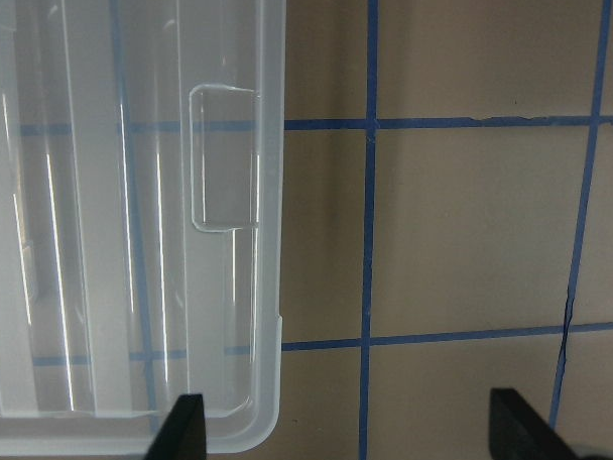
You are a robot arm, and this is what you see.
Which has the lower depth value, pixel x=78, y=439 or pixel x=486, y=263? Answer in a sentence. It looks like pixel x=78, y=439 is nearer.
How far is pixel x=601, y=337 from where the picture was taken? A rough figure will do. Tell me briefly. Approximately 22 in.
Does pixel x=47, y=84 lie farther from the camera than pixel x=593, y=362? No.
